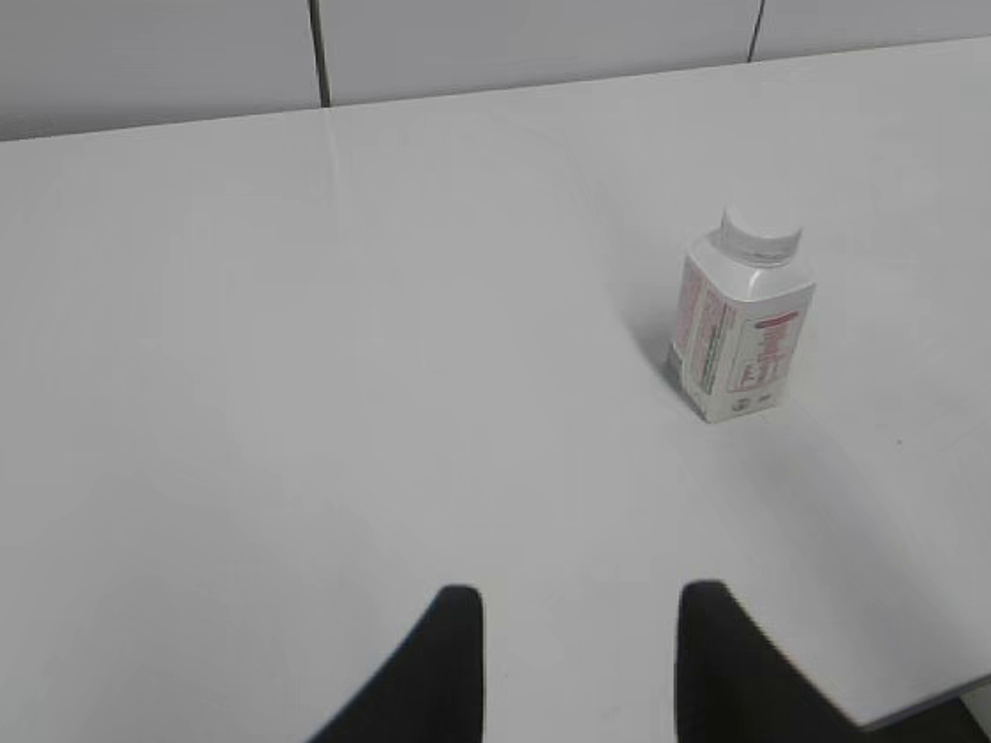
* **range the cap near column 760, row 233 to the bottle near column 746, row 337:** 51 mm.
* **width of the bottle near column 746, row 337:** 61 mm.
